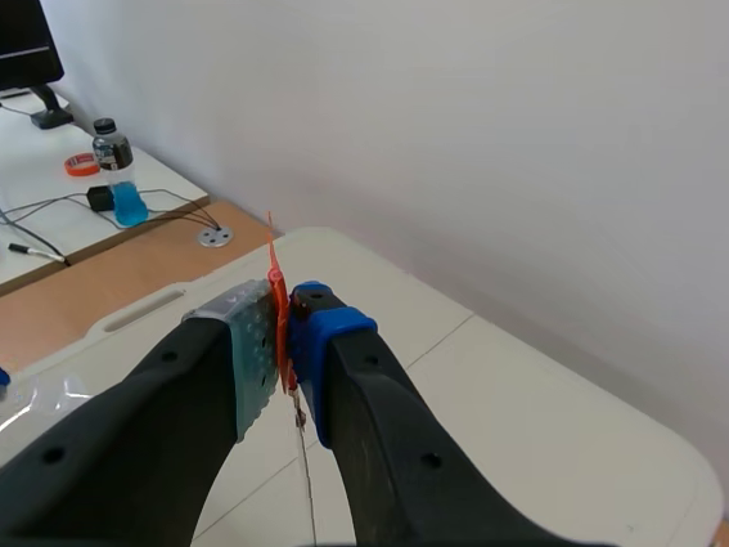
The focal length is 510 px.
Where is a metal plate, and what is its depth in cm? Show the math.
Location: (211, 237)
Edge pixels: (198, 236), (233, 236)
Apparent size = 233 - 198 = 35 px
Real size ≈ 7.3 cm
Depth = focal length * real size / apparent size = 510 * 7.3 / 35 = 106.4 cm
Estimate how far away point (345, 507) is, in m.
0.404
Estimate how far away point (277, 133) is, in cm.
91.4
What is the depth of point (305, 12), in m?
0.726
